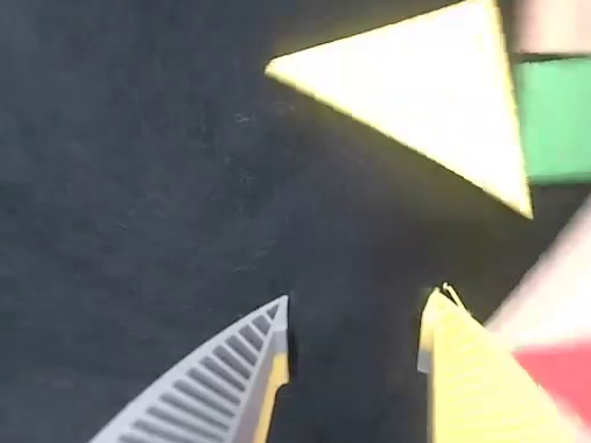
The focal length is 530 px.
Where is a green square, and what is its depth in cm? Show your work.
Location: (581, 104)
Endpoints: (581, 58), (589, 179)
Span in pixels = √((589 − 581)² + (179 − 58)²) = 121 px
Physical span ≈ 4.3 cm
Distance from the camera = focal length × physical span ÷ span in pixels = 530 × 4.3 ÷ 121 = 18.8 cm
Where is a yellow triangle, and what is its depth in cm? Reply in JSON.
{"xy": [424, 78], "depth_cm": 18.6}
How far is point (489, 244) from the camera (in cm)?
20.2
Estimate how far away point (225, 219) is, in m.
0.195
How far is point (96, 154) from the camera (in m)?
0.189
